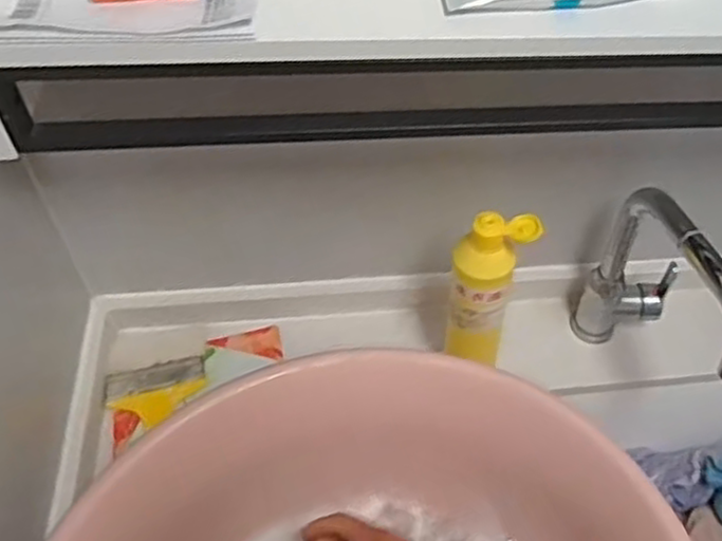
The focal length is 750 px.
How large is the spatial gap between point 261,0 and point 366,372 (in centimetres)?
27.4

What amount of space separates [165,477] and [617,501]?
32.0 cm

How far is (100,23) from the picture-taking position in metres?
0.469

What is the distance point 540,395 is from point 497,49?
0.246 m

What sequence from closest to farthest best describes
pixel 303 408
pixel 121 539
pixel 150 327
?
pixel 121 539, pixel 303 408, pixel 150 327

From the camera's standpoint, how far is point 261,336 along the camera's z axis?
791 millimetres

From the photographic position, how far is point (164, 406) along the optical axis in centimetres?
74.2

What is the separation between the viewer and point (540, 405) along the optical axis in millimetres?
540

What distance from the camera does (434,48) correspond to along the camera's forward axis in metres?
0.482

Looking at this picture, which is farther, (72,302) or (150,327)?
(150,327)

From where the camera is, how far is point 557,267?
79.8 cm

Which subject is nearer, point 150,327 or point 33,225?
point 33,225

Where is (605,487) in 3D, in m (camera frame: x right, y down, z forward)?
(0.173, 0.154, 0.518)

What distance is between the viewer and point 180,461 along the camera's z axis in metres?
0.566

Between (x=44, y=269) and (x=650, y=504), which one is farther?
(x=44, y=269)

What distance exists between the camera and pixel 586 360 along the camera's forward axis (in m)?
0.810

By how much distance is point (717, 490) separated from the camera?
759 mm

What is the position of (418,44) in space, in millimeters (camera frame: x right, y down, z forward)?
(38, -145, 482)

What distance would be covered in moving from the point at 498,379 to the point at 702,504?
0.366 meters

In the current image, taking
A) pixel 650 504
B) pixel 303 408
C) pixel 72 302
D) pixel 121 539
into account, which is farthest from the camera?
pixel 72 302

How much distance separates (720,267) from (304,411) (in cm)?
33.9

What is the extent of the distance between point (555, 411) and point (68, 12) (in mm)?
410

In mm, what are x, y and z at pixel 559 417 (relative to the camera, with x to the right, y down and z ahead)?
(144, 106, 532)
